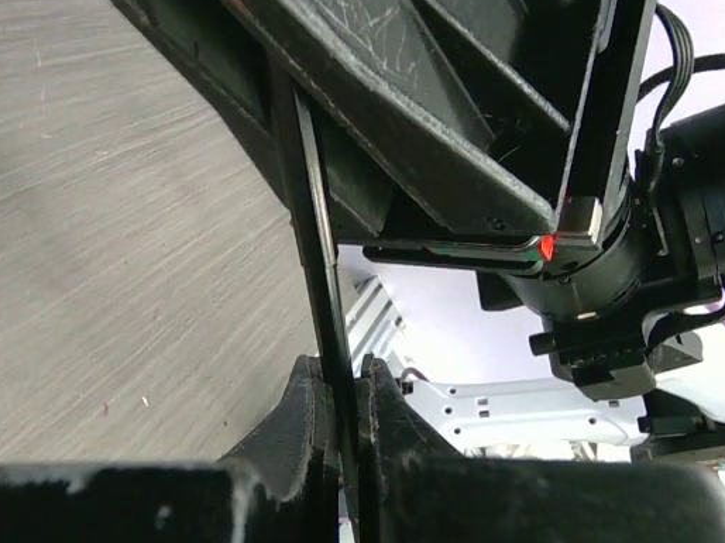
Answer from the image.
the surface at (476,82) distance from lens (mm): 111
further back: the surface at (3,121) or the surface at (216,178): surface at (216,178)
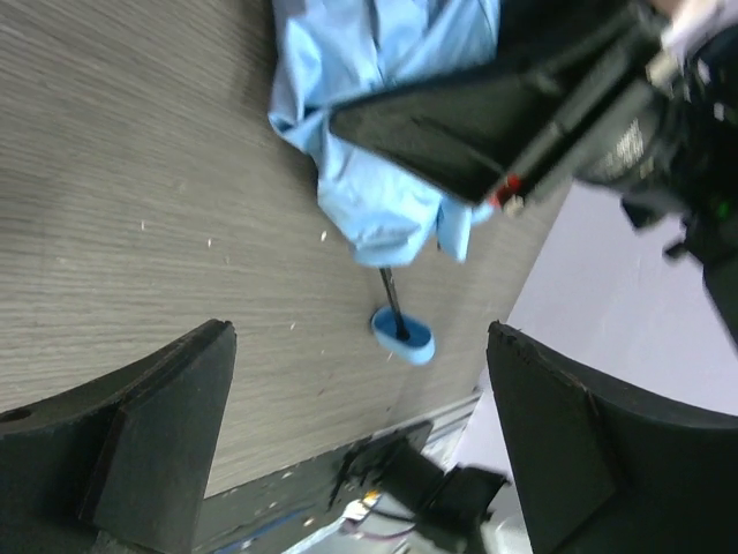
the surface at (324,64) distance from lens (mm): 181
further back: the surface at (255,335) or the surface at (231,39): surface at (255,335)
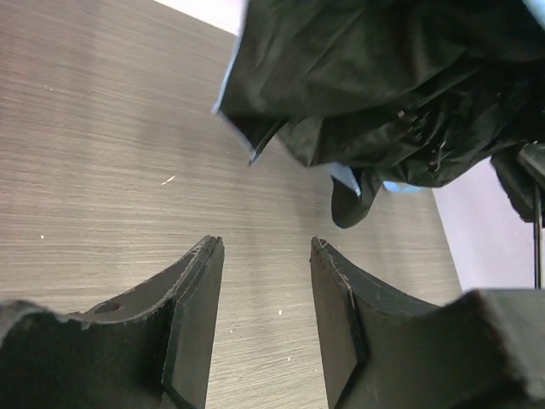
the surface at (232,139) distance from lens (mm): 536
further back: the surface at (19,139) or the surface at (279,351): surface at (279,351)
